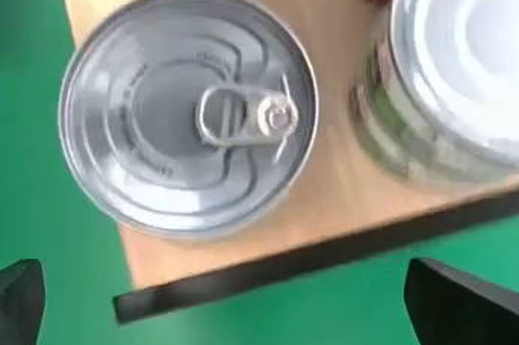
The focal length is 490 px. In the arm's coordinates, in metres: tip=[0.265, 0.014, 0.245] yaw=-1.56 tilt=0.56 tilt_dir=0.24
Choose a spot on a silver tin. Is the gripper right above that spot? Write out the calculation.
Silver tin: pixel (186, 108)
Spot straight below the gripper: (254, 294)
Error right in the image ≈ -0.018 m
Error up in the image ≈ 0.061 m
Image right, in the arm's axes = (cos(yaw), sin(yaw)) = (cos(-1.56), sin(-1.56)) = (0.011, -1.000)
Image up, in the arm's axes = (-sin(yaw), cos(yaw)) = (1.000, 0.011)
Move = error right × image right + error up × image up = -0.018 × (0.011, -1.000) + 0.061 × (1.000, 0.011) = (0.061, 0.019) m
New position = tip + move = (0.265, 0.014) + (0.061, 0.019) = (0.326, 0.033) m
Distance to move = √(0.061² + 0.019²) = 0.064 m
Lined up (within 0.02 m)? 0.064 ≥ 0.02, so no
